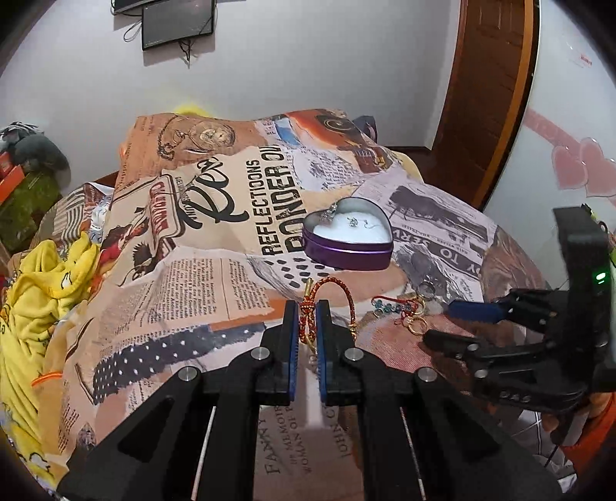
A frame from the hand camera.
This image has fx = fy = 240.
(1) I'm trying to figure out if point x=349, y=138 or the purple heart-shaped tin located at x=349, y=254 is closer to the camera. Which? Tell me briefly.
Solution: The purple heart-shaped tin located at x=349, y=254 sits closer.
(2) Distance between point x=211, y=295 and the newspaper-print bedspread located at x=216, y=247 please
Tell me briefly.
Solution: roughly 7.2 cm
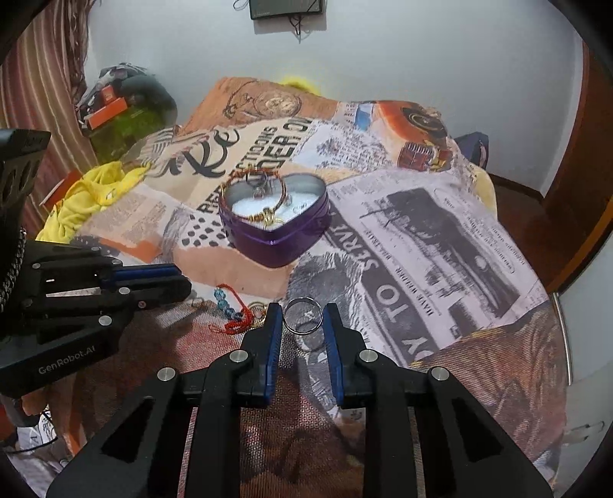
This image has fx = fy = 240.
(3) I'm trying to figure out if point x=265, y=149 or point x=363, y=252 is closer to the camera. Which? Tell me briefly.
Solution: Point x=363, y=252 sits closer.
(4) Distance between the purple heart-shaped tin located at x=273, y=239 and the newspaper-print cloth located at x=441, y=248 please
Tell me briefly.
Solution: roughly 14.1 cm
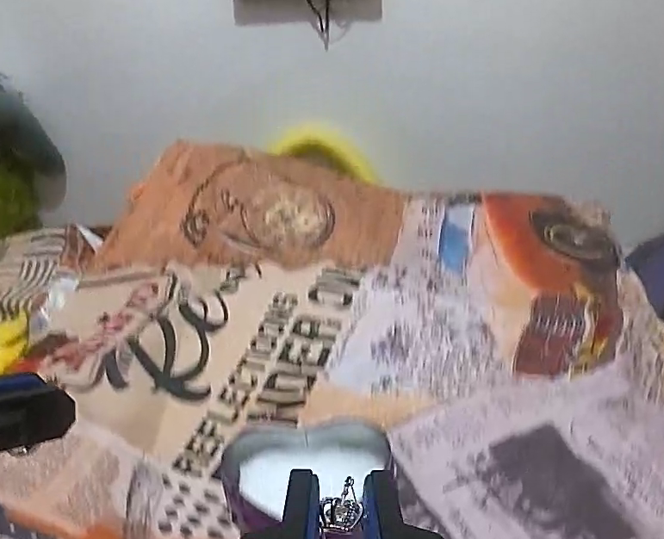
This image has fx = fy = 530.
(5) I'm trying to figure out if the newspaper-print blanket located at x=563, y=477 or point x=391, y=269 is closer to the camera. Which? Tell me briefly.
Solution: The newspaper-print blanket located at x=563, y=477 sits closer.
(6) Distance between point x=391, y=269 and the newspaper-print blanket located at x=563, y=477 please
Tell me briefly.
Solution: roughly 39.4 cm
